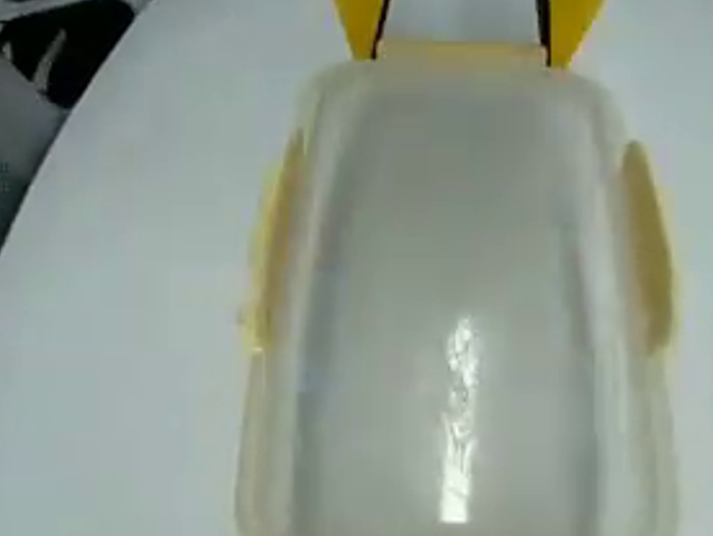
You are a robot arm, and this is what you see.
Of the two, the spot at pixel <459, 197> and the spot at pixel <333, 60>, which is closest to the camera? Reply in plain English. In the depth comparison of the spot at pixel <459, 197> and the spot at pixel <333, 60>, the closer one is the spot at pixel <459, 197>.
From this vantage point, how far off is the spot at pixel <129, 274>? Reply in plain English. In camera coordinates, the spot at pixel <129, 274> has a depth of 23.6 cm.
how far the spot at pixel <459, 197> from the spot at pixel <462, 16>
Reply in plain English. The spot at pixel <459, 197> and the spot at pixel <462, 16> are 16.8 cm apart.
Which of these two is further from the camera: the spot at pixel <431, 338>, the spot at pixel <462, 16>? Reply in plain English. Measured from the camera, the farther of the spot at pixel <431, 338> and the spot at pixel <462, 16> is the spot at pixel <462, 16>.
Quick one: depth of the spot at pixel <498, 130>? Reply in plain English. The distance between the lens and the spot at pixel <498, 130> is 21.6 cm.
For this image, determine the depth of the spot at pixel <148, 341>. Reply in plain English. Relative to the camera, the spot at pixel <148, 341> sits at a depth of 21.8 cm.
